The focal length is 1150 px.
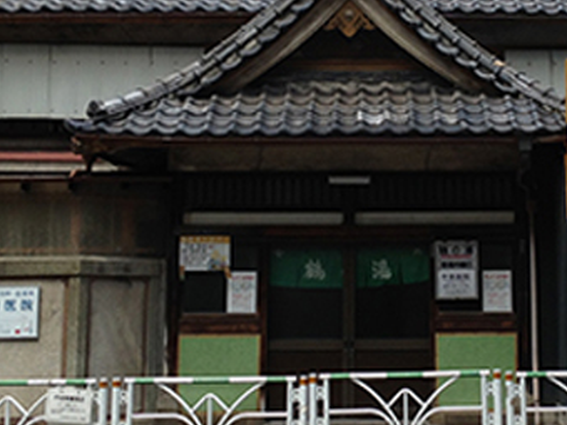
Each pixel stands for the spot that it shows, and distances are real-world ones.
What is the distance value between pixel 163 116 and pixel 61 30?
427 cm

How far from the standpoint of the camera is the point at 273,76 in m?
15.9

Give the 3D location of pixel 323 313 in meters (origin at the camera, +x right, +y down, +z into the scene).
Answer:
(0.55, 1.37, 15.68)

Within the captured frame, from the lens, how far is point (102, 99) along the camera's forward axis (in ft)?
59.6

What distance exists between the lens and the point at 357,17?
51.7ft

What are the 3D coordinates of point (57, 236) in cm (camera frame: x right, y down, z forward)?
(-292, 31, 1553)

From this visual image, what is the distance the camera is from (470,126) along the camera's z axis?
14215mm

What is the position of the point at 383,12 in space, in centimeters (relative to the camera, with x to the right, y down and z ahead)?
(136, -271, 1551)

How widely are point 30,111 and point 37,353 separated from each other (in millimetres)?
4367

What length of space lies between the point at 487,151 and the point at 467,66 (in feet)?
3.89

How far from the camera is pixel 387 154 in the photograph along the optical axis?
1517 cm

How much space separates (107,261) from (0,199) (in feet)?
5.45

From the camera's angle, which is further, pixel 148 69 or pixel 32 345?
pixel 148 69

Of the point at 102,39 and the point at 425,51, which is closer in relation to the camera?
the point at 425,51

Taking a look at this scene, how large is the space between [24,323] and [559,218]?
23.2 ft

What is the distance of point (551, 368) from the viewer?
15.2 metres

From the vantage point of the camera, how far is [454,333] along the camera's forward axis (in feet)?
49.4

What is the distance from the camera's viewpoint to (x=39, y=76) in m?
18.3

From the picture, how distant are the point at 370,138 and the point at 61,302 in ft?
15.1

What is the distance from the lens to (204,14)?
57.9 feet
